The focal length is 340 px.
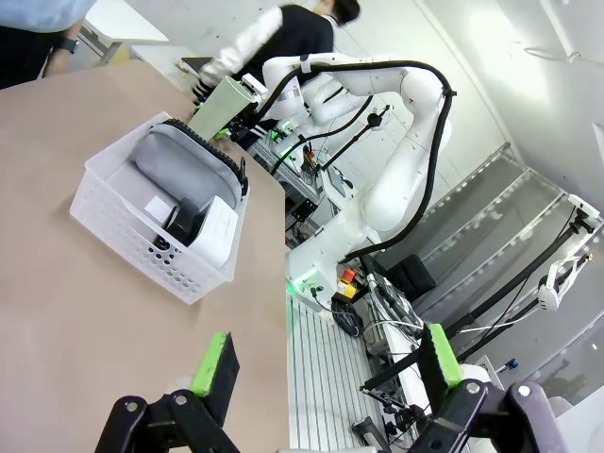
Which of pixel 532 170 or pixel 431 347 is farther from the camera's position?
pixel 532 170

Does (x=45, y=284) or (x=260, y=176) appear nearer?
(x=45, y=284)

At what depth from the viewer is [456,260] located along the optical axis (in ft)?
12.741

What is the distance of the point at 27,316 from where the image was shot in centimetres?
26.0

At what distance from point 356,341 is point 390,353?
125 millimetres

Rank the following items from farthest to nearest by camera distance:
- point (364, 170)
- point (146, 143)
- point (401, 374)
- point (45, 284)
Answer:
point (364, 170)
point (401, 374)
point (146, 143)
point (45, 284)

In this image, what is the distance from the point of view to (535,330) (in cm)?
260.8

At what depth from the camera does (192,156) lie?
1.734 feet

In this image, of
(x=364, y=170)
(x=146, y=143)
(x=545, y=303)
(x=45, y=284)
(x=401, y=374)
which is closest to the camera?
(x=45, y=284)

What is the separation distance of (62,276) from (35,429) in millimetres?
183

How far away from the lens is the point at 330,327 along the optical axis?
1.041 m

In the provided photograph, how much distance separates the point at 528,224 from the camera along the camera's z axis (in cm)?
332.9

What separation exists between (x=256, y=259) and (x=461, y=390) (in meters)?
0.598

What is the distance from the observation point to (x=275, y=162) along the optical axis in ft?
6.859

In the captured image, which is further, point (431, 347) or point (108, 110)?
point (108, 110)

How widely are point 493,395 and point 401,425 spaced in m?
0.911

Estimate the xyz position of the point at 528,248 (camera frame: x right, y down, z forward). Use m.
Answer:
(2.585, 0.162, 3.166)

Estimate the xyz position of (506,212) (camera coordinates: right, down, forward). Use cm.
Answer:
(259.3, -25.9, 364.4)

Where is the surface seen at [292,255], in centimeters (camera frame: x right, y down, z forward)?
(-0.8, 6.7, 107.1)

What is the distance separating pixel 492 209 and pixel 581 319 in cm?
191.2

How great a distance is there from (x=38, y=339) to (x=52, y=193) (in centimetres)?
20.9

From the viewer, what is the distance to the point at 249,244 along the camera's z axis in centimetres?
69.8

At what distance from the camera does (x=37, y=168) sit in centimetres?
37.7
